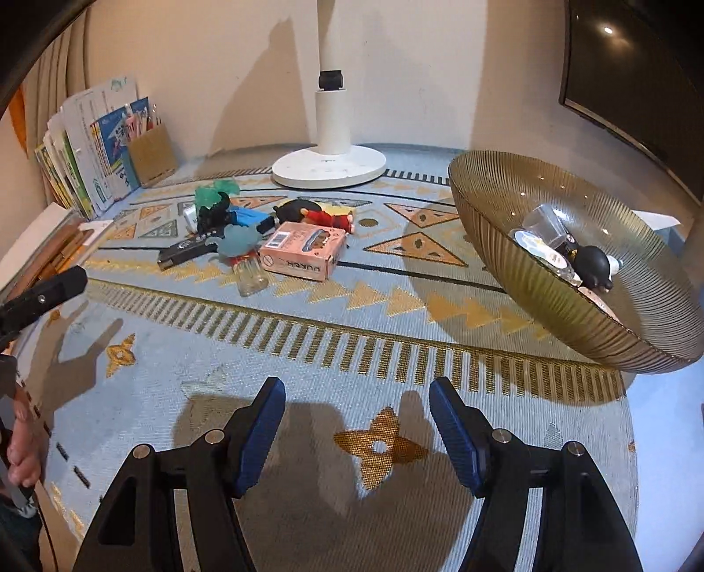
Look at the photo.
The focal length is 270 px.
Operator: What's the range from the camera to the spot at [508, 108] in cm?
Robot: 27.6
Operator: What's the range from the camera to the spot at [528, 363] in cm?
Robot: 14.6
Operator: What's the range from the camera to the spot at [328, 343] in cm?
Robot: 16.1
